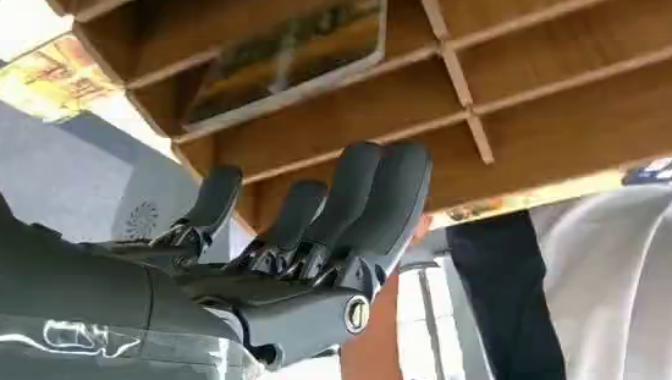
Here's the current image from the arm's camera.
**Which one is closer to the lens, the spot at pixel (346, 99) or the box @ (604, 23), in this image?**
the box @ (604, 23)

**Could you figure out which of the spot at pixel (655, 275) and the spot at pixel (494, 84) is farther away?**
the spot at pixel (655, 275)

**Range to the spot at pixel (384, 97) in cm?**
19.7 centimeters

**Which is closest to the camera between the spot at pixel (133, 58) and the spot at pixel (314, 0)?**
the spot at pixel (314, 0)

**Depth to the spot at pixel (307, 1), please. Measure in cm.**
15.6 centimeters

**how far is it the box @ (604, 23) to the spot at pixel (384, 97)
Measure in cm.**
7.5 centimeters

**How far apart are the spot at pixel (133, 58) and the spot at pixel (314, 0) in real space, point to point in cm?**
7.3 centimeters

